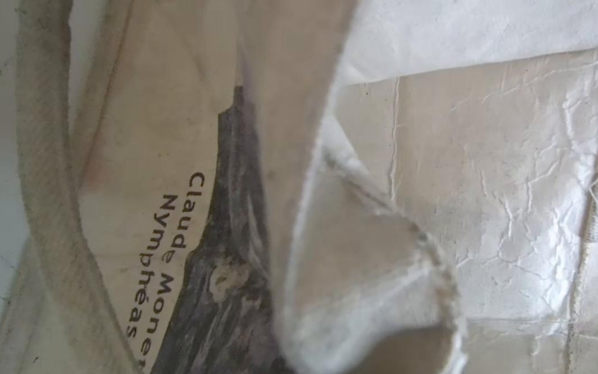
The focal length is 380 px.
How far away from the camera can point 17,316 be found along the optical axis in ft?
0.777

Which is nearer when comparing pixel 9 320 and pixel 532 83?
pixel 532 83

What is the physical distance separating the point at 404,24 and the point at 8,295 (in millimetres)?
243

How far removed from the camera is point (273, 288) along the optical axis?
0.084 meters

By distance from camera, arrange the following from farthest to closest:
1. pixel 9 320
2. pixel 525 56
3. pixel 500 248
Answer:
pixel 9 320 > pixel 500 248 > pixel 525 56

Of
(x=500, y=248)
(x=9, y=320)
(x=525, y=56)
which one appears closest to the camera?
(x=525, y=56)

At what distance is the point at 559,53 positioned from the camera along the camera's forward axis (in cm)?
17.2

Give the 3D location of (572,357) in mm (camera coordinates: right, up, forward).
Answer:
(160, -95, 192)

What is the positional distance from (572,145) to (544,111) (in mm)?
23

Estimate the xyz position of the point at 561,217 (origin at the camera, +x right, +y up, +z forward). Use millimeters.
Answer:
(148, -15, 190)

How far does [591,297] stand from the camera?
18.9 cm

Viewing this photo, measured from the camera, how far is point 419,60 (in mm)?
203

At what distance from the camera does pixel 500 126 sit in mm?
200

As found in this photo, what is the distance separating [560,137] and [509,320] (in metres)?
0.107

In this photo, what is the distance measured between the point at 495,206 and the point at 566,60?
0.081 metres

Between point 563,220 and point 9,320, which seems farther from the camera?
point 9,320

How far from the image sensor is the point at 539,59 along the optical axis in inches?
7.10

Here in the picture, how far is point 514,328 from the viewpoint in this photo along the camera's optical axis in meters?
0.210

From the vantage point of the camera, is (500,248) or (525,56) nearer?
(525,56)

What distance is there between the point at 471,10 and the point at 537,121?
0.219 feet

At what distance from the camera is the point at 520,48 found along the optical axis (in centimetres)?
17.8

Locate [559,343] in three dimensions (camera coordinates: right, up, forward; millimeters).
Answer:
(155, -88, 197)
